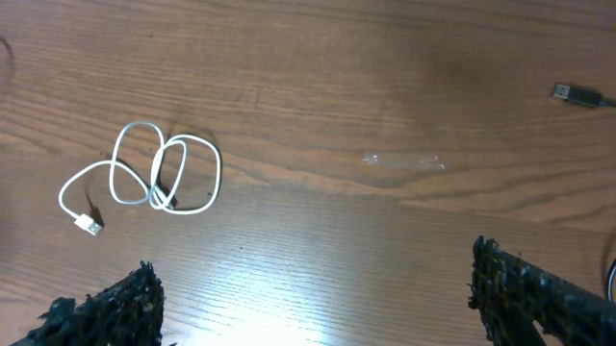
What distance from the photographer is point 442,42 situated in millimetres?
332

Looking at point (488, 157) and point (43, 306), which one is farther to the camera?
point (43, 306)

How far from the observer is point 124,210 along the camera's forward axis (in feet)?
1.208

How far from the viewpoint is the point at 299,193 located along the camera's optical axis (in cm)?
34.3

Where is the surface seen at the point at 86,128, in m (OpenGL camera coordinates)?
(-0.270, 0.053, -0.381)

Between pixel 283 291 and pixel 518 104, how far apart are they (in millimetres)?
316

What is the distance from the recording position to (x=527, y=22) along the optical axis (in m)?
0.322

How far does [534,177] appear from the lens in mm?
313

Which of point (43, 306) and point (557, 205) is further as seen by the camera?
point (43, 306)

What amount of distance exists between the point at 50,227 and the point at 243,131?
27.1 centimetres

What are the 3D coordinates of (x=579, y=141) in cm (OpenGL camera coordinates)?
(27.5, 3.0, -30.9)

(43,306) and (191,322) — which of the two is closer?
(191,322)

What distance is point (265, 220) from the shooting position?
34.6 centimetres

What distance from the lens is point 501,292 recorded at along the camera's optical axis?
7.6 cm

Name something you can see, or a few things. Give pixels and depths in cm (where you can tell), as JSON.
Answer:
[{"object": "white cable", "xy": [165, 173]}, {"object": "black USB plug", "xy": [568, 93], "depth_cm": 31.0}]

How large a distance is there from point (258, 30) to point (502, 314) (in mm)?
362

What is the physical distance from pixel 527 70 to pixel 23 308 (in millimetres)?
639

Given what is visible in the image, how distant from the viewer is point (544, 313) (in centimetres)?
6.4
